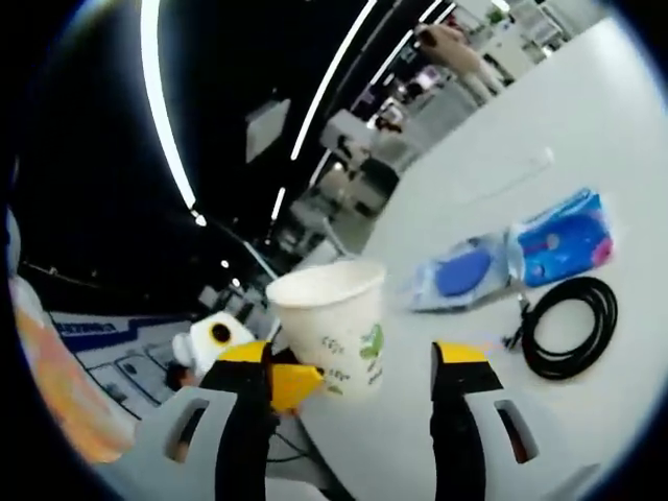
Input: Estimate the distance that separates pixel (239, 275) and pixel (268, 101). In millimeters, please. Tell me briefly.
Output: Going straight from pixel (239, 275) to pixel (268, 101) covers 3306mm.
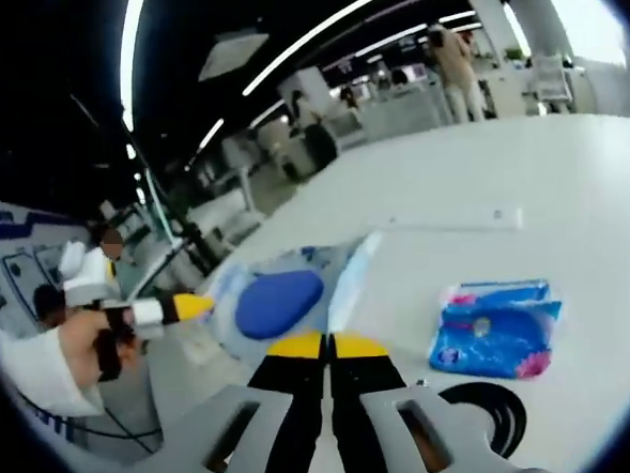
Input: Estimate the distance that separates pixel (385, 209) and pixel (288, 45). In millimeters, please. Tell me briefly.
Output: Going straight from pixel (385, 209) to pixel (288, 45) covers 4131mm.
